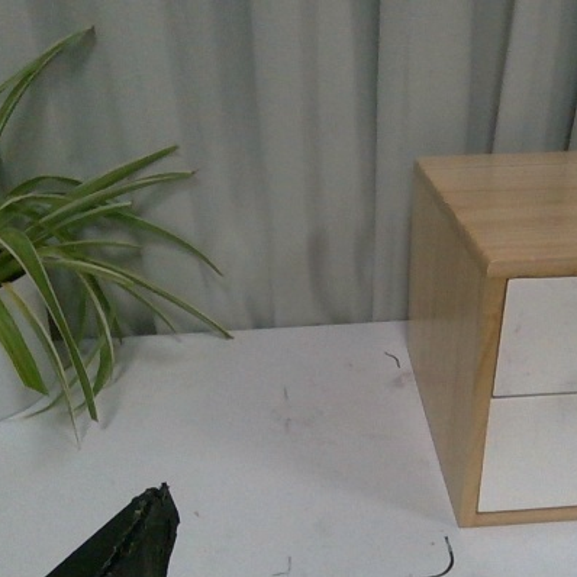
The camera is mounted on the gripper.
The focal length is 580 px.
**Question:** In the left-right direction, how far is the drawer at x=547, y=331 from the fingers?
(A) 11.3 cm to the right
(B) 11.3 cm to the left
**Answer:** A

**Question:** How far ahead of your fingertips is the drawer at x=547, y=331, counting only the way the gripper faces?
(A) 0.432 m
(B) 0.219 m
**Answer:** B

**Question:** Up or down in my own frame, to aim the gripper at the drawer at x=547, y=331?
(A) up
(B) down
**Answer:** B

